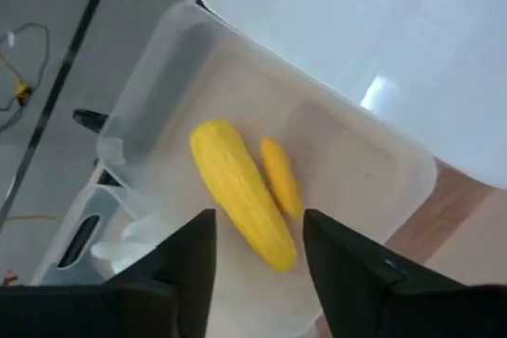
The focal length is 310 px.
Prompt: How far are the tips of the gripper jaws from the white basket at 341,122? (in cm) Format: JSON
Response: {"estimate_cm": 13.6}

